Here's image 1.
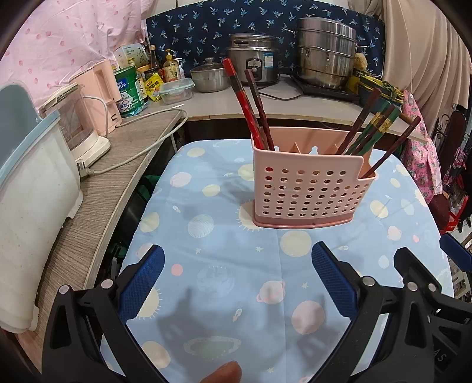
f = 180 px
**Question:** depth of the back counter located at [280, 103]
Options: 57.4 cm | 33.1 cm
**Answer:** 57.4 cm

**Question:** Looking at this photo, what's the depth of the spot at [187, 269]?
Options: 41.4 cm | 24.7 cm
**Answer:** 24.7 cm

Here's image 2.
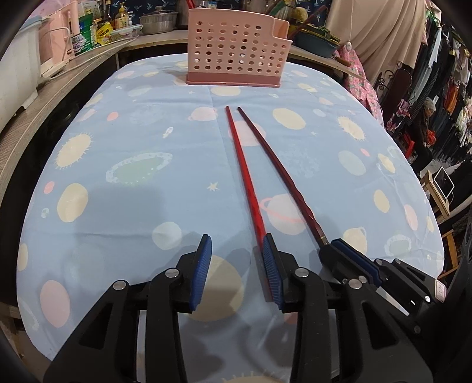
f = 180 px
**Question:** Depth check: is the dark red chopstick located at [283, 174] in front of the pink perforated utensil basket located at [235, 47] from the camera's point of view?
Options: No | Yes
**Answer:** Yes

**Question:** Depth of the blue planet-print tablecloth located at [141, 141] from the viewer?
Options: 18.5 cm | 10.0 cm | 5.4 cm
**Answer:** 18.5 cm

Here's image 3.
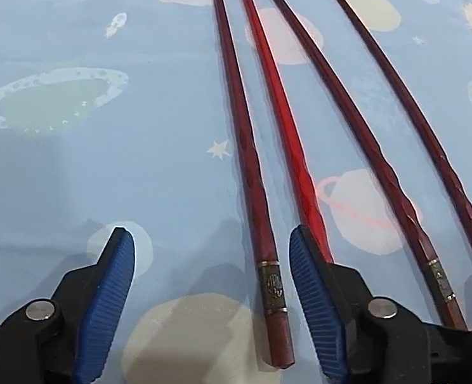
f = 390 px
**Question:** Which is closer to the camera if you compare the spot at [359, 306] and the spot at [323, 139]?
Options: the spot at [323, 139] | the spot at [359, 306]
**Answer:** the spot at [359, 306]

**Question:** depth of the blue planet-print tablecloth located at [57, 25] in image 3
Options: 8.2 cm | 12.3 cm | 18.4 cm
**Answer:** 18.4 cm

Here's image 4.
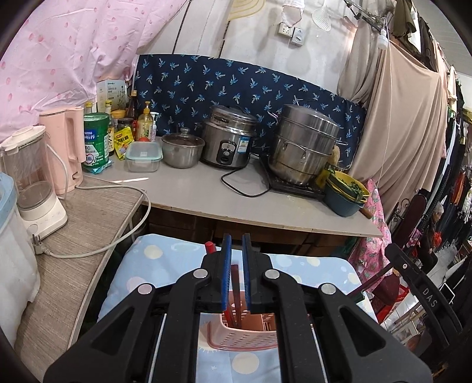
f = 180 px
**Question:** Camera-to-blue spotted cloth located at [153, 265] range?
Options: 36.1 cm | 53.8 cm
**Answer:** 36.1 cm

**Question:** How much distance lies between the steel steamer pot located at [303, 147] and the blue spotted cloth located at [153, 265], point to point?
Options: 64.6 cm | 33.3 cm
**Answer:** 64.6 cm

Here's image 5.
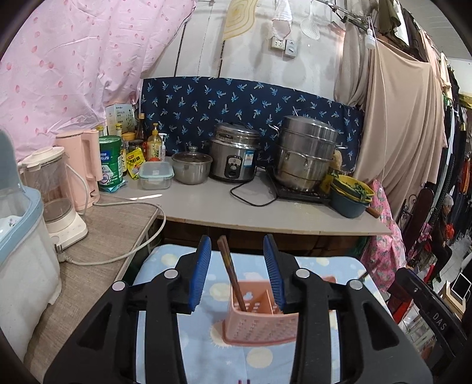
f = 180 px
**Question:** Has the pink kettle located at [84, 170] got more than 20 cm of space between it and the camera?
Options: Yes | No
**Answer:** Yes

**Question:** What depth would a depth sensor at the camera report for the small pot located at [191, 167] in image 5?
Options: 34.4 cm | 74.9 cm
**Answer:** 74.9 cm

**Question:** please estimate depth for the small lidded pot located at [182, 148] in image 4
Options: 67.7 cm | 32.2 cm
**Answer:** 67.7 cm

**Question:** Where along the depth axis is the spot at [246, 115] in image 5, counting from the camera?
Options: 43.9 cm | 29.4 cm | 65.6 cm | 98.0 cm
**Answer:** 98.0 cm

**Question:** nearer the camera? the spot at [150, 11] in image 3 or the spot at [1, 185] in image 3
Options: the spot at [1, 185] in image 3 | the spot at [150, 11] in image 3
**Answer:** the spot at [1, 185] in image 3

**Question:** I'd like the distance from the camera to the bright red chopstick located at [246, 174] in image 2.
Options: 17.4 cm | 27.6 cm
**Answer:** 17.4 cm

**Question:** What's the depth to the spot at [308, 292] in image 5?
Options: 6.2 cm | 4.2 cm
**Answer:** 6.2 cm

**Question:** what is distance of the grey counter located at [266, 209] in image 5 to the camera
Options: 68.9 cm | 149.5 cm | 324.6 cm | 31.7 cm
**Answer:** 68.9 cm

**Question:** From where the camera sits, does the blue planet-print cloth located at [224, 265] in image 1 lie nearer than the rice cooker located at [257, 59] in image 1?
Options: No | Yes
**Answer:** Yes

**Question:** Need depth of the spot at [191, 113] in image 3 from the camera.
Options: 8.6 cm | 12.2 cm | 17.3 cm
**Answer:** 17.3 cm

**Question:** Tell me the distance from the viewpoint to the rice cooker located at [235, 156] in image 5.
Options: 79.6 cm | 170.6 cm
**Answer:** 79.6 cm

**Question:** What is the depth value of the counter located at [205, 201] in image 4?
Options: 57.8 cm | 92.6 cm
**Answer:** 57.8 cm

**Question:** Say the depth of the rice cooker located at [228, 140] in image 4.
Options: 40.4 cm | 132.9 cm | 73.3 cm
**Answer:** 73.3 cm

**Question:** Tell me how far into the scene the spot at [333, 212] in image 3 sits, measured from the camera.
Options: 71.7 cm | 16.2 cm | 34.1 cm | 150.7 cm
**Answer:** 16.2 cm

